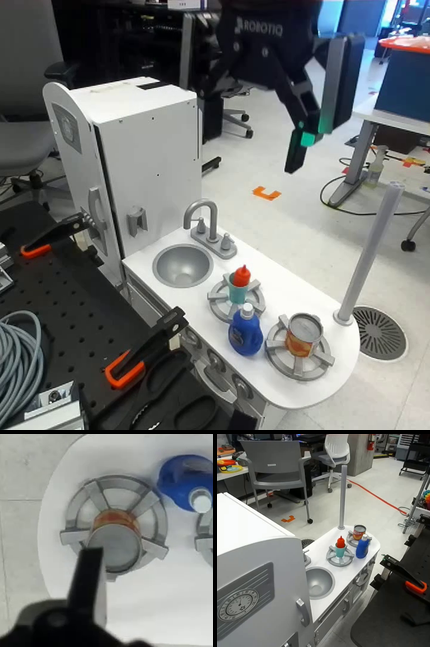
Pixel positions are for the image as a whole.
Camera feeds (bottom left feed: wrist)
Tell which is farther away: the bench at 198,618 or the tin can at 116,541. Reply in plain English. Ranking the bench at 198,618 and the tin can at 116,541 by depth, the farther comes out as the bench.
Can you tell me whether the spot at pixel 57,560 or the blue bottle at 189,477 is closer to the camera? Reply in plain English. Of the spot at pixel 57,560 and the blue bottle at 189,477, the camera is closer to the blue bottle at 189,477.
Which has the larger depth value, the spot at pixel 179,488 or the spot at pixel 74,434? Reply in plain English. When the spot at pixel 179,488 and the spot at pixel 74,434 are compared by camera distance, the farther is the spot at pixel 74,434.
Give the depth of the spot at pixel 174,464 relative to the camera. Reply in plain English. The z-distance from the camera to the spot at pixel 174,464 is 62.9 centimeters.
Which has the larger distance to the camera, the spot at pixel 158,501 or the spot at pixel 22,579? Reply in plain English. From the camera's viewpoint, the farther of the spot at pixel 158,501 and the spot at pixel 22,579 is the spot at pixel 22,579.
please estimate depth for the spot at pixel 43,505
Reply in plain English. The z-distance from the camera to the spot at pixel 43,505 is 68.5 centimeters.
